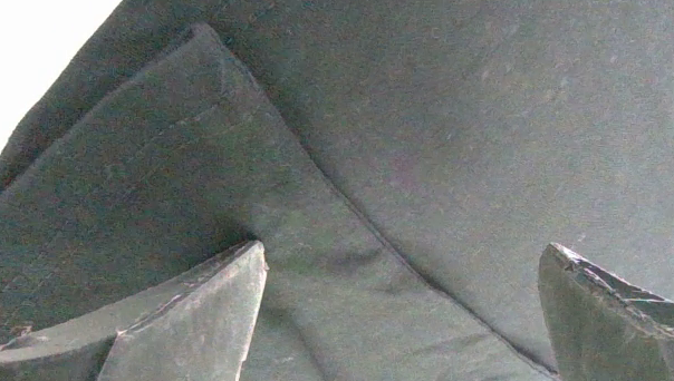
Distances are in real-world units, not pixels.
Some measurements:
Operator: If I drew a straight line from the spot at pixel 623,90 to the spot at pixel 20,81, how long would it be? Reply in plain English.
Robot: Straight-line distance, the spot at pixel 623,90 to the spot at pixel 20,81: 7.6 inches.
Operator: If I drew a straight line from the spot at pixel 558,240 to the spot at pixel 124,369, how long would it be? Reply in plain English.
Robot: Straight-line distance, the spot at pixel 558,240 to the spot at pixel 124,369: 7.7 inches.
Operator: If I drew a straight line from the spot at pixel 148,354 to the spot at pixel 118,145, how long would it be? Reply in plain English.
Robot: Straight-line distance, the spot at pixel 148,354 to the spot at pixel 118,145: 2.1 inches.
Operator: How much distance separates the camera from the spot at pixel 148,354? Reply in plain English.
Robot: Measured from the camera, the spot at pixel 148,354 is 3.5 inches away.
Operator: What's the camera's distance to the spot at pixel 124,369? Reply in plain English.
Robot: The spot at pixel 124,369 lies at roughly 3.2 inches from the camera.
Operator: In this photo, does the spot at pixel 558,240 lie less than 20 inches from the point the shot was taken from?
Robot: Yes
